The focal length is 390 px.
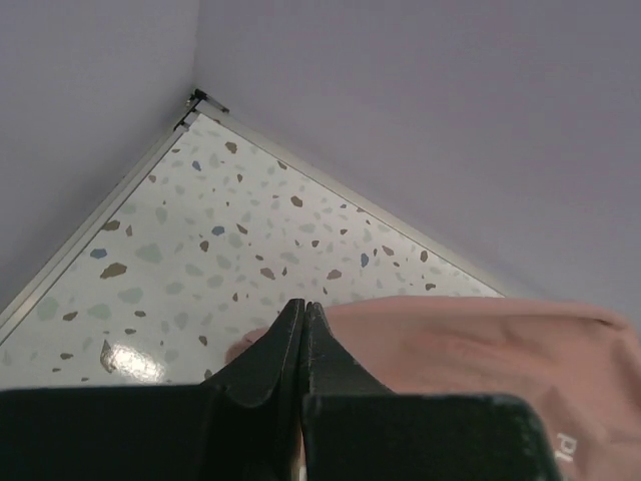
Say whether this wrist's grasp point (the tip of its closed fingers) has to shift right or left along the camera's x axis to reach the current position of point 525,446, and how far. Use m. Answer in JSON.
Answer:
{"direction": "right", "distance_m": 0.024}

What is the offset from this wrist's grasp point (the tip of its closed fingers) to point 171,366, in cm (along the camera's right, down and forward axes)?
(-15.3, 10.3, 25.5)

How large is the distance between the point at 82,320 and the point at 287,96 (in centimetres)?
35.3

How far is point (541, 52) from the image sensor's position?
0.36 metres

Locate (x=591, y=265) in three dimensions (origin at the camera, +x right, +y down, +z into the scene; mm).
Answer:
(370, 30, 541)

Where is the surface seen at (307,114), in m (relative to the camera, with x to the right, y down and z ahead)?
(-0.025, -0.172, 0.520)

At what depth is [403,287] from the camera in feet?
1.81

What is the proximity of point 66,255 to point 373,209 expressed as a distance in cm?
39.2

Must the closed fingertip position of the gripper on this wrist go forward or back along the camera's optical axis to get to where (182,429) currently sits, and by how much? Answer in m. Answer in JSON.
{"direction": "back", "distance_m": 0.117}

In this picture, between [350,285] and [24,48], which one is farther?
[350,285]

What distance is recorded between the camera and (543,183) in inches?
18.38

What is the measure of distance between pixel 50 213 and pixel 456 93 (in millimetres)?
439

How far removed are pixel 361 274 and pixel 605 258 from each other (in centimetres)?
33.1

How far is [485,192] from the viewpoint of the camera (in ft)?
1.68

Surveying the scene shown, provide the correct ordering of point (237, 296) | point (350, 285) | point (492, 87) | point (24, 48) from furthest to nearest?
1. point (350, 285)
2. point (237, 296)
3. point (492, 87)
4. point (24, 48)

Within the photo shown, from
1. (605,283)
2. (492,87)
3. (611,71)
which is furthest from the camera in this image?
(605,283)

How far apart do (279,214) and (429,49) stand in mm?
263

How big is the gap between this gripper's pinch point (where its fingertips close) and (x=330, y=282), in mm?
363

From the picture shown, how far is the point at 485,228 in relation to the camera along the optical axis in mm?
563

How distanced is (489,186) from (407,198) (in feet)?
0.39

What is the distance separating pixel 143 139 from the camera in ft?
1.59

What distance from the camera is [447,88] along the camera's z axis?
0.42 m

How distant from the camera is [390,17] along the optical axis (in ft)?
1.26

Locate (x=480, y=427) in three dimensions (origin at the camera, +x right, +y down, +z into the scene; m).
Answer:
(0.012, 0.015, 0.031)

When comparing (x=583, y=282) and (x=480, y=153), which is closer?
(x=480, y=153)

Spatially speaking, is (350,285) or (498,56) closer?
(498,56)

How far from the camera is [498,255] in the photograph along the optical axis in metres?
0.60
